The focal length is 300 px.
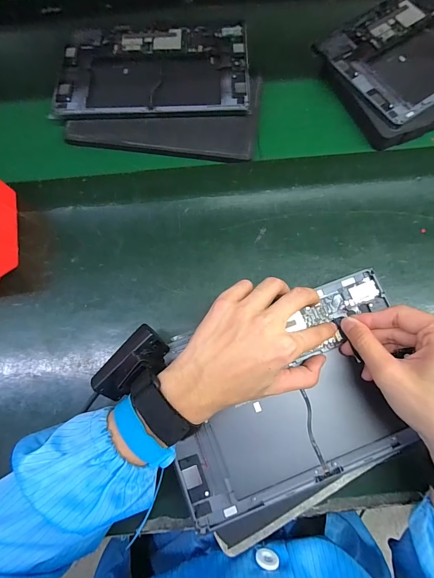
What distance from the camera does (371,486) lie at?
297 millimetres

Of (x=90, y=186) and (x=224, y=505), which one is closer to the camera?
(x=224, y=505)

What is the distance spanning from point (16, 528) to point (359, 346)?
0.303 meters

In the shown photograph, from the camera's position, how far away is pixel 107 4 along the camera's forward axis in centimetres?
44.6

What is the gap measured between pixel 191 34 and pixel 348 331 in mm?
452

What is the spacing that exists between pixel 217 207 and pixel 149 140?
0.129 m

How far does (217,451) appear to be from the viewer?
0.284 metres

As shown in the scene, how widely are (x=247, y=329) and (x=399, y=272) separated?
0.223 metres

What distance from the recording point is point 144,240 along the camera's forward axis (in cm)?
35.9

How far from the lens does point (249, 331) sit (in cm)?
24.1

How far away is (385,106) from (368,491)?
43.8 cm

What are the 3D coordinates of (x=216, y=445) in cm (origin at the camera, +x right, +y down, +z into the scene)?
(-0.1, 14.9, 28.5)

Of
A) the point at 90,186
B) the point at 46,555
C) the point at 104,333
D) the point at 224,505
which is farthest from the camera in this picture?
the point at 90,186

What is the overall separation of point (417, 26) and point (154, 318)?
527 mm

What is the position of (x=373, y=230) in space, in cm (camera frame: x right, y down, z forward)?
(18.9, -7.0, 36.2)

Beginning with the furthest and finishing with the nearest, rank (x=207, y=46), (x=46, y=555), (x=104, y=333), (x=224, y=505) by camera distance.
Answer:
1. (x=207, y=46)
2. (x=104, y=333)
3. (x=224, y=505)
4. (x=46, y=555)

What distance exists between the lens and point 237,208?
14.35 inches

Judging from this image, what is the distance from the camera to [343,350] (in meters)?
0.300

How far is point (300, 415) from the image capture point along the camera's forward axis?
28.9 cm

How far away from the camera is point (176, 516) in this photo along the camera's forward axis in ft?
0.952

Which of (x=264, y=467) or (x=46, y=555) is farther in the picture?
(x=264, y=467)

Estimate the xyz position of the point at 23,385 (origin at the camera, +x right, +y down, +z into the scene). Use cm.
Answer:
(-20.7, 10.3, 31.9)

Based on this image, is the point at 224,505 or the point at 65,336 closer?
the point at 224,505
